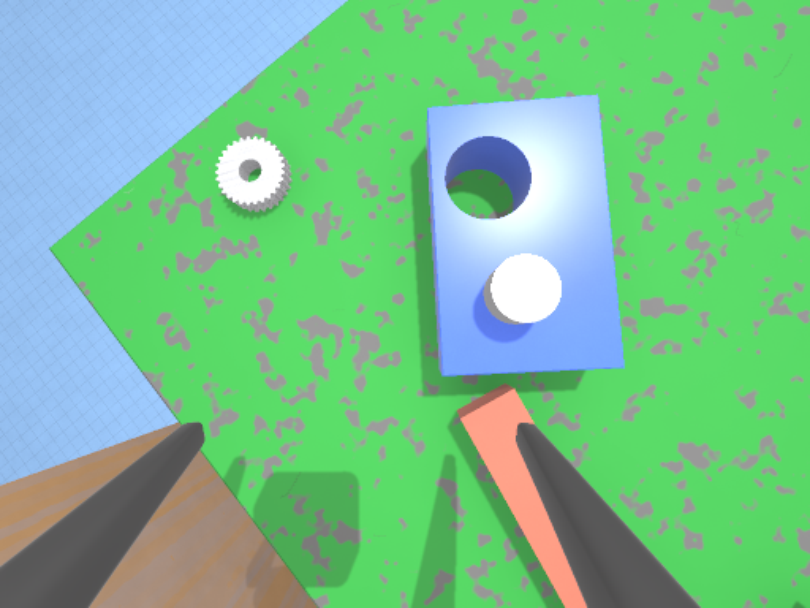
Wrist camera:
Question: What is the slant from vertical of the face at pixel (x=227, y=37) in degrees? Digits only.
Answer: 90

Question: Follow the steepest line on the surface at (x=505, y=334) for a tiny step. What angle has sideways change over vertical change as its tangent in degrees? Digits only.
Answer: 90

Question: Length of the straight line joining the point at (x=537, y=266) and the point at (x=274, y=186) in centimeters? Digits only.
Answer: 12.8

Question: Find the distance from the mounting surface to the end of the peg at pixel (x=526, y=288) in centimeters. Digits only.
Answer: 1.8

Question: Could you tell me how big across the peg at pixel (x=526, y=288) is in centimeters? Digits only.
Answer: 2.5

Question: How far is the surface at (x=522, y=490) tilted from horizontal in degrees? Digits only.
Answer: 0

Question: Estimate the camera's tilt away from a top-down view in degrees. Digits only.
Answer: 5

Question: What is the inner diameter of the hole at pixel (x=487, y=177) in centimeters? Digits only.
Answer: 3.5

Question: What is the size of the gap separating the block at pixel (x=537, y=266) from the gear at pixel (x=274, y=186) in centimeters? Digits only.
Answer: 6.9

